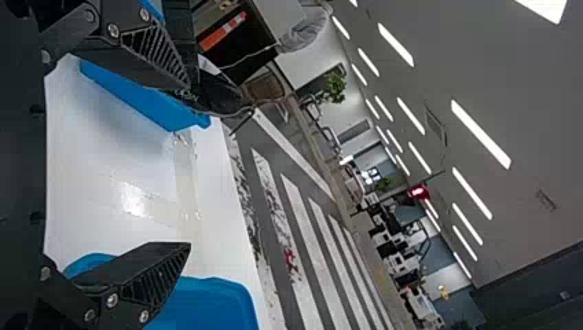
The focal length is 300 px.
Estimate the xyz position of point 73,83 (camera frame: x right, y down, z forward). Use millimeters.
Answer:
(-321, -116, 426)

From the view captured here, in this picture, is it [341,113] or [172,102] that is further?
[341,113]

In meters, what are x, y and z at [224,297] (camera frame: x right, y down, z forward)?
(-0.090, 0.170, 0.376)

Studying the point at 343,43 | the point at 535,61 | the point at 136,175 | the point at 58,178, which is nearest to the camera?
the point at 58,178

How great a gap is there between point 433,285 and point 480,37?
9623 millimetres

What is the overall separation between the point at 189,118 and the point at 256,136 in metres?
3.52

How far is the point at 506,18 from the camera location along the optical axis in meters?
2.70

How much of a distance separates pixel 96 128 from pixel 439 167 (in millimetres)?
7803

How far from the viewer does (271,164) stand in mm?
3980

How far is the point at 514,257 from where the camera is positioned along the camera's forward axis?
559.8 cm

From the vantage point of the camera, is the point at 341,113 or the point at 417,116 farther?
the point at 341,113

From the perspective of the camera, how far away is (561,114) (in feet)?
8.67

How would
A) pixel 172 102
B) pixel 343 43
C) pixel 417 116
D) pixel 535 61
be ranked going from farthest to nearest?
pixel 343 43
pixel 417 116
pixel 535 61
pixel 172 102

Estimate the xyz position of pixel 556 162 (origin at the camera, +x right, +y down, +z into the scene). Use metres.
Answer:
(2.677, -0.007, 3.047)

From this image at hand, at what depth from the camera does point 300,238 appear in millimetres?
3473

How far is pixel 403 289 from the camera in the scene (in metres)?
8.49

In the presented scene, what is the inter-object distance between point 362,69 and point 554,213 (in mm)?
5282

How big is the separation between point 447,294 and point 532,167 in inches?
339.52

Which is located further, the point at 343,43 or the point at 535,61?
the point at 343,43

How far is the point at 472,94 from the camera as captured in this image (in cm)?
397.3

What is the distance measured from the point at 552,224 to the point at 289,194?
3351 millimetres

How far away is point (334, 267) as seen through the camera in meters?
4.12

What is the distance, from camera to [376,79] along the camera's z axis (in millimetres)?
7572
